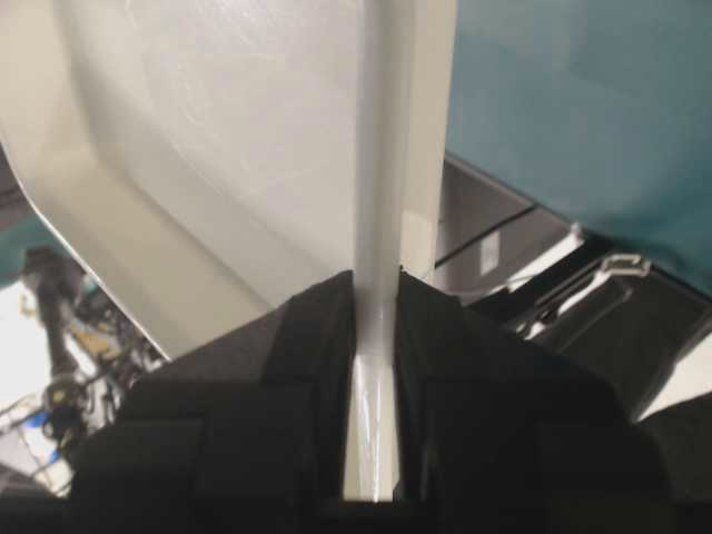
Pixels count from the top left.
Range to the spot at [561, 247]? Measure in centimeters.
66 centimeters
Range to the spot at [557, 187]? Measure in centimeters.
62 centimeters
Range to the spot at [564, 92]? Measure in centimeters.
57 centimeters
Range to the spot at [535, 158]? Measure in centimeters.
63 centimeters
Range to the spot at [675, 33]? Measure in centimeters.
46 centimeters
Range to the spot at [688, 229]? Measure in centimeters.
53 centimeters
